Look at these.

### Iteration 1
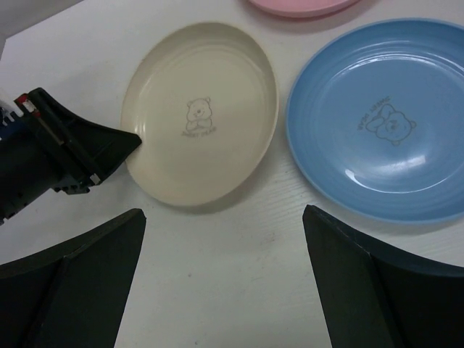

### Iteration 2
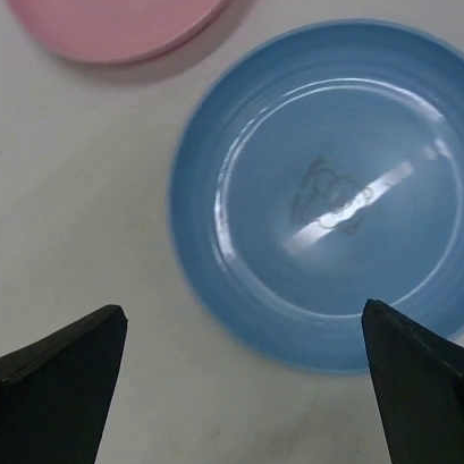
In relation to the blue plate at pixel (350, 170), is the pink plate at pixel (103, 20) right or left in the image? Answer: Left.
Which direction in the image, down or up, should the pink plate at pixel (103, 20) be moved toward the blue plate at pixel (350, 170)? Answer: Down.
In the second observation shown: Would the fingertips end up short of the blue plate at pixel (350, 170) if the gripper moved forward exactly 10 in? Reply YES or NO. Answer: NO.
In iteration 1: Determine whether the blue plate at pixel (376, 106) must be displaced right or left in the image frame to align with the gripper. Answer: Left.
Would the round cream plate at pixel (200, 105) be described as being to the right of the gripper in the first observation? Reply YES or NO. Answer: NO.
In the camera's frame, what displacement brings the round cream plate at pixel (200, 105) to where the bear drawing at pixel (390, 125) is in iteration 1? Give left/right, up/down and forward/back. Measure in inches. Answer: Right: 7.5 in, down: 1.4 in and back: 2.7 in.
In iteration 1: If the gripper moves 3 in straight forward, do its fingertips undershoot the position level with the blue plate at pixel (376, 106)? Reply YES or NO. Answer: YES.
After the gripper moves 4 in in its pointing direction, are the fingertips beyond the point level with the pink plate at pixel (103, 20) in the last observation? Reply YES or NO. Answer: NO.
